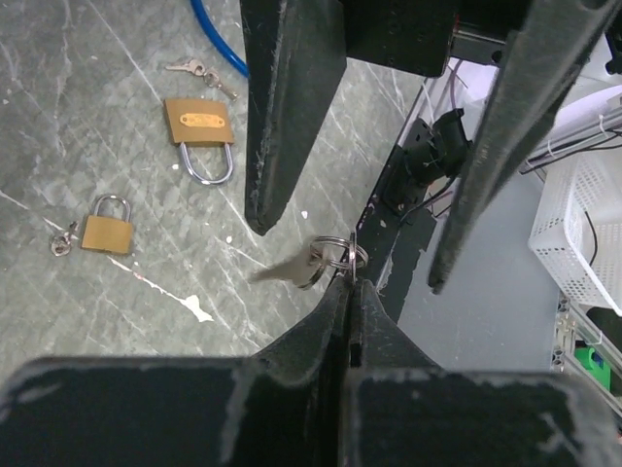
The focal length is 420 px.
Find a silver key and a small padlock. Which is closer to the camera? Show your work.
Silver key: pixel (211, 77), depth ≈ 50.1 cm
Small padlock: pixel (108, 233), depth ≈ 38.0 cm
Comparison: 38.0 < 50.1
Closer: small padlock
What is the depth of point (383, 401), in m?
0.03
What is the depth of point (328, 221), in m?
0.56
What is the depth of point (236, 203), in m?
0.48
